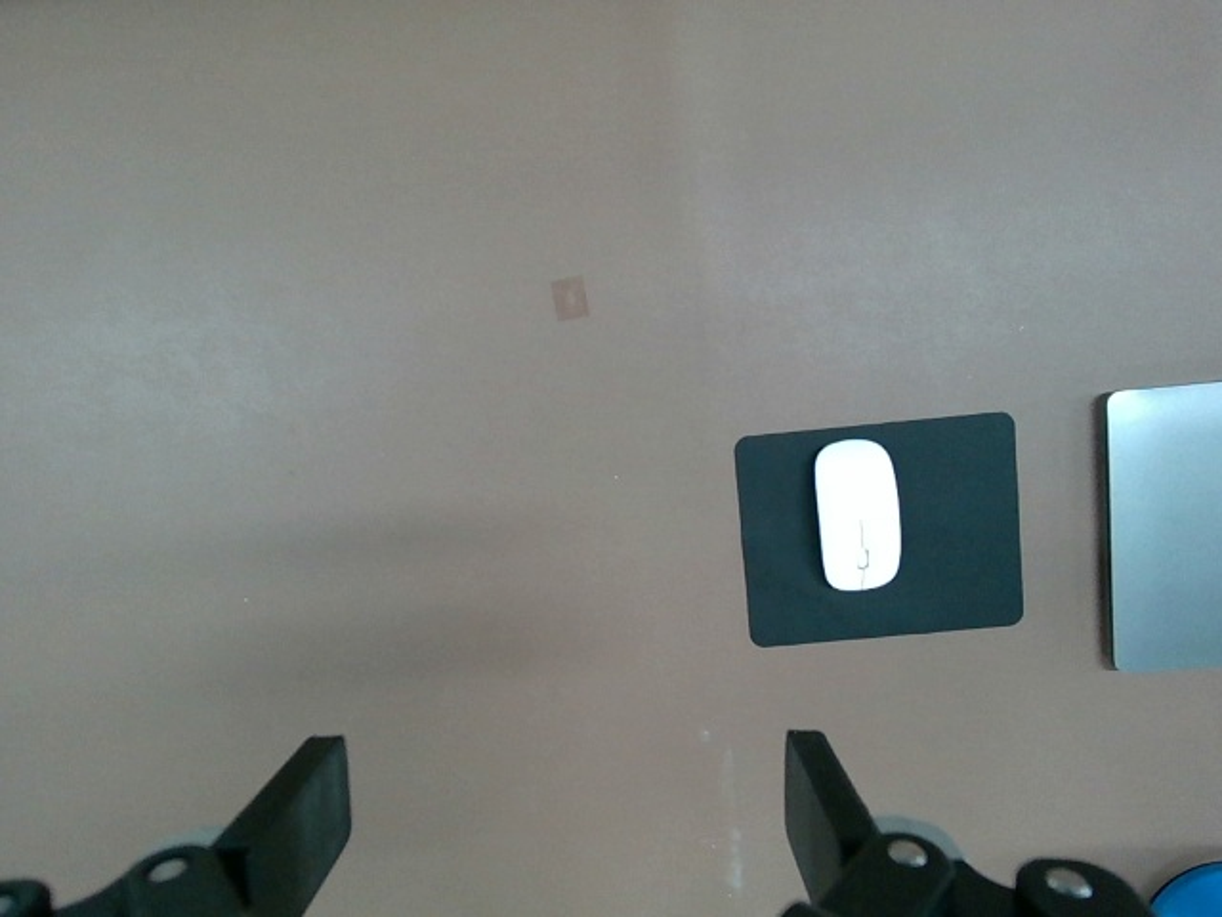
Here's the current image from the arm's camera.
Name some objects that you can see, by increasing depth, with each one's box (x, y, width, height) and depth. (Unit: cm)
silver laptop: [1106, 382, 116, 289], 53.6 cm
white computer mouse: [813, 439, 88, 153], 54.0 cm
black mouse pad: [735, 413, 288, 233], 54.9 cm

